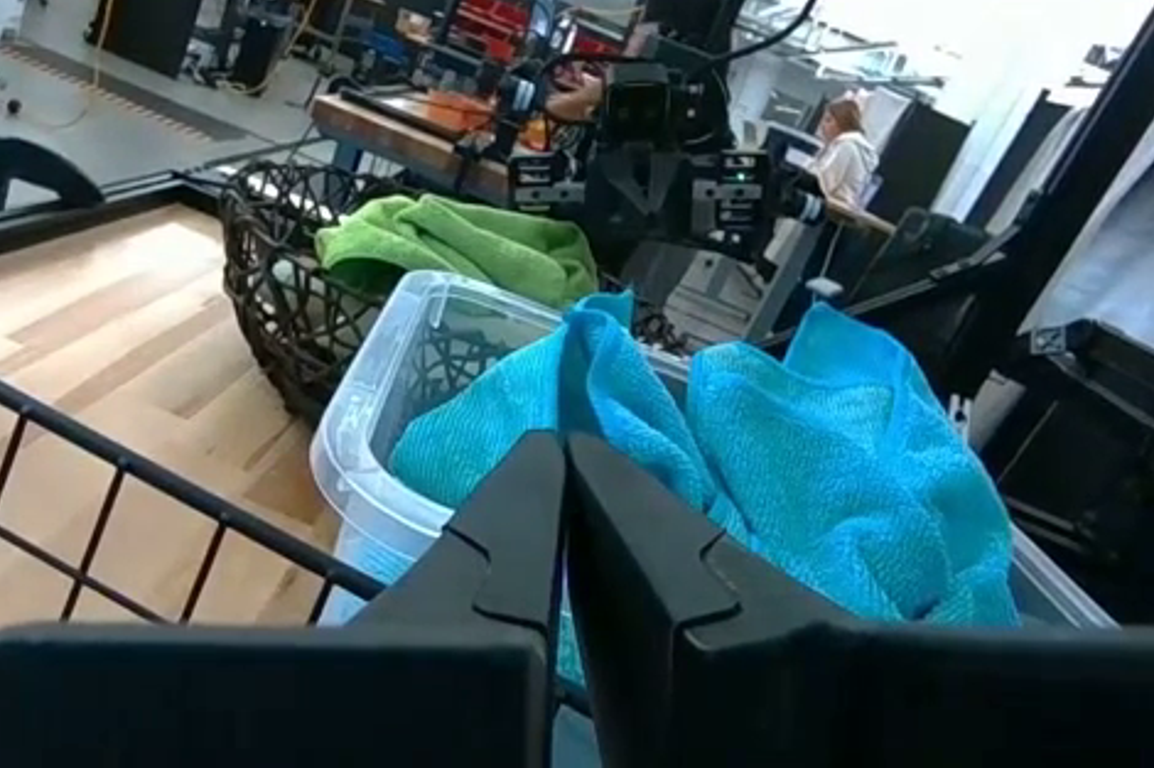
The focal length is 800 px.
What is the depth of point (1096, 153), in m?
0.644
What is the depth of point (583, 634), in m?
0.091
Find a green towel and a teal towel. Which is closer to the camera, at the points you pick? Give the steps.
Green towel: at (516, 251), depth ≈ 49.5 cm
Teal towel: at (811, 447), depth ≈ 26.8 cm
Depths: 26.8 < 49.5
Answer: teal towel
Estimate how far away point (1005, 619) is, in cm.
25.4
